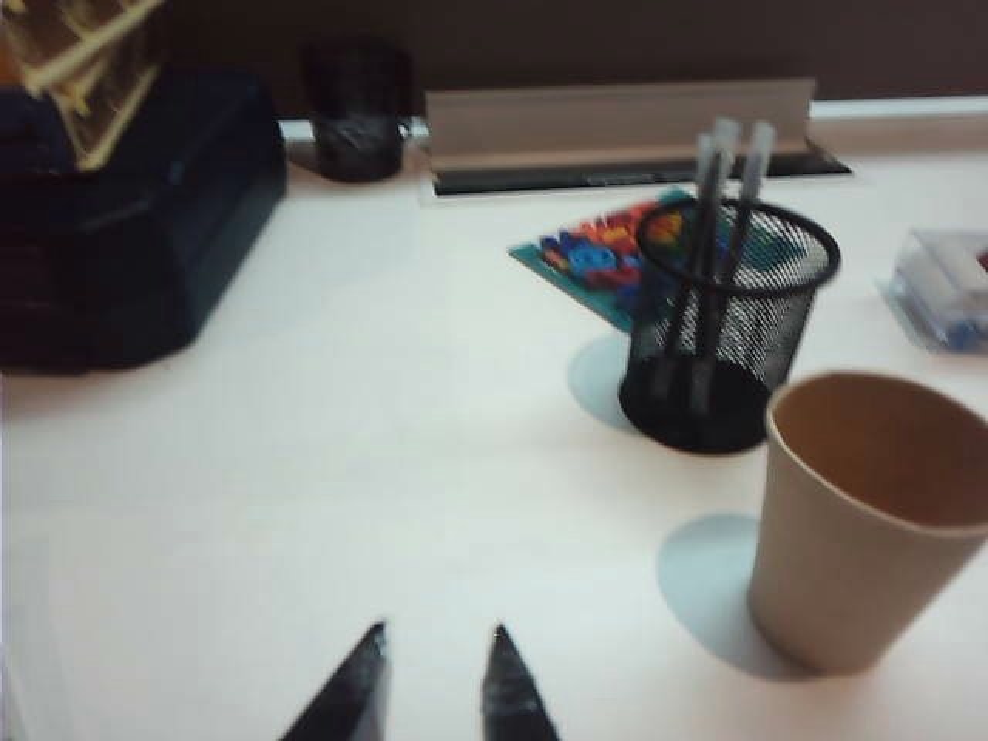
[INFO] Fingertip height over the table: 159 mm.
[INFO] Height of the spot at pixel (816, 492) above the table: 89 mm.
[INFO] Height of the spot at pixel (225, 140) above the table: 81 mm.
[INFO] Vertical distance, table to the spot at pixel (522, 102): 46 mm.
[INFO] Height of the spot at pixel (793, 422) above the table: 79 mm.
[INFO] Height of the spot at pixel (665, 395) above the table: 27 mm.
